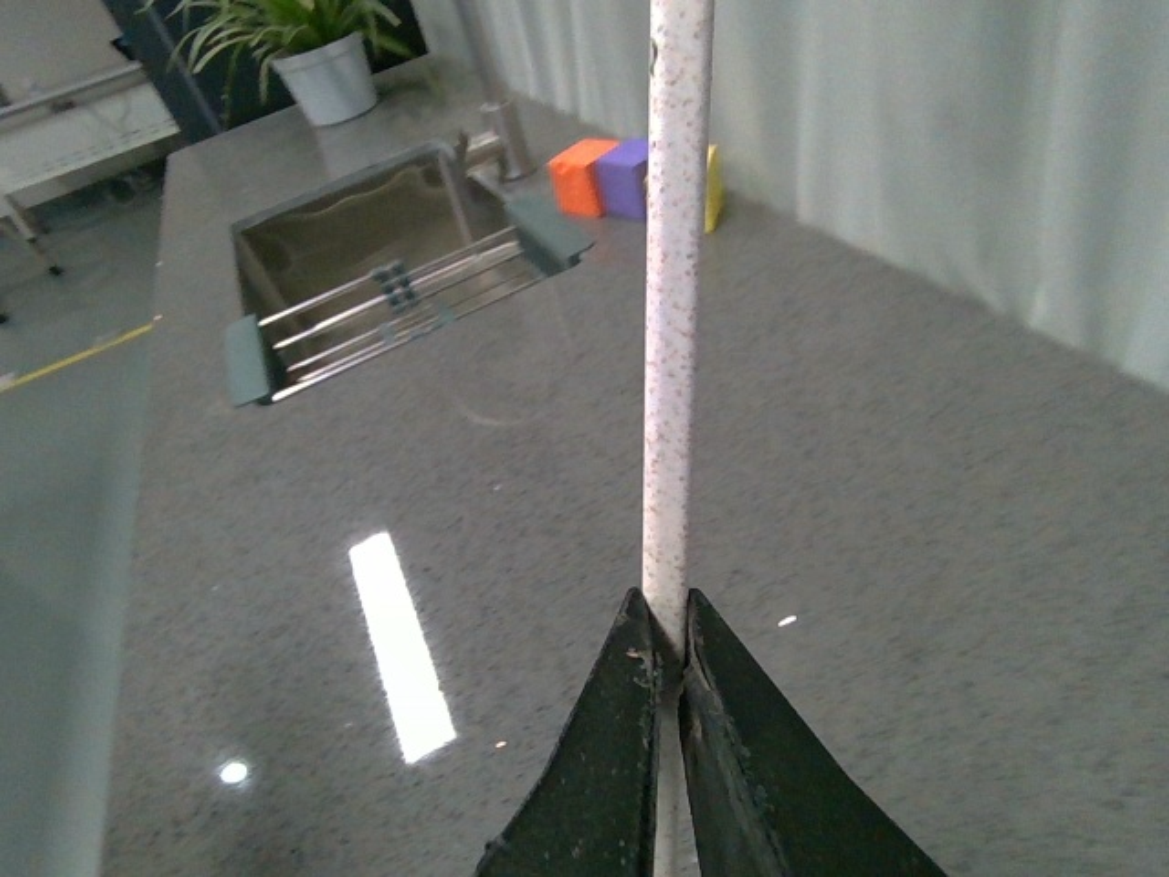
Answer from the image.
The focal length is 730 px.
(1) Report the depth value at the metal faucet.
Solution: 916 mm.
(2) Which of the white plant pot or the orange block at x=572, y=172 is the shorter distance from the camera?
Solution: The orange block.
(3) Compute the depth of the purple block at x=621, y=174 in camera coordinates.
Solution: 718 mm.
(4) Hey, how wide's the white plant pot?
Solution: 150 mm.
